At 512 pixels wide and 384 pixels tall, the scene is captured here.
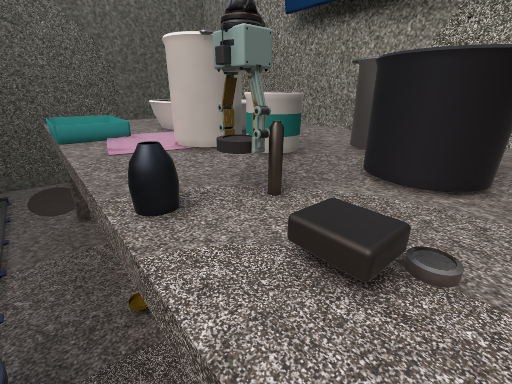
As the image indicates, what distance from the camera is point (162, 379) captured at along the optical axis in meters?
1.023

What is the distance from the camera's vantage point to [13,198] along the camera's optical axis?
8.848 ft

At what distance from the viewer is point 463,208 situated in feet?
1.999

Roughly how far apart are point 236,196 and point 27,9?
11.159 feet

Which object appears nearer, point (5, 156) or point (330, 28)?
point (330, 28)

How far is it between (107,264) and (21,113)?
2.233 metres

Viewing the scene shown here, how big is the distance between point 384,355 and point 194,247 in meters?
0.305

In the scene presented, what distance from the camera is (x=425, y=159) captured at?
0.680 meters

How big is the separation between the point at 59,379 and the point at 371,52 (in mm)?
2689

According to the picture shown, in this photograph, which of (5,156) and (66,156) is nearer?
(66,156)

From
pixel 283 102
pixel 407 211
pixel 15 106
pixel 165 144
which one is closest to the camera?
pixel 407 211

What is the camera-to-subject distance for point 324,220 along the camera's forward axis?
15.02 inches

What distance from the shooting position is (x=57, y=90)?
9.449 ft

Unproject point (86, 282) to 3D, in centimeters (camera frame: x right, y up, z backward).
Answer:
(-98.7, -52.7, -153.3)

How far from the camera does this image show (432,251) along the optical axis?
0.411m

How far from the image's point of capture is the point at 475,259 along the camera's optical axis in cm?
42.3

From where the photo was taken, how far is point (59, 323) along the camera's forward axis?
1263 millimetres

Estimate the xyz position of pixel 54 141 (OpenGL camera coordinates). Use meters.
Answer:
(-1.058, 0.265, -1.383)

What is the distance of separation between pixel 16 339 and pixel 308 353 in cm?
153.2

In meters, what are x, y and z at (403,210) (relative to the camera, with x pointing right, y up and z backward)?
(0.334, -0.042, -0.596)

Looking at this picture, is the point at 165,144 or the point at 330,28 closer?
the point at 165,144

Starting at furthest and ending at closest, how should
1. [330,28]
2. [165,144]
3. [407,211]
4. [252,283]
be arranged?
[330,28]
[165,144]
[407,211]
[252,283]

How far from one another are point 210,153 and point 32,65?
2.860 meters
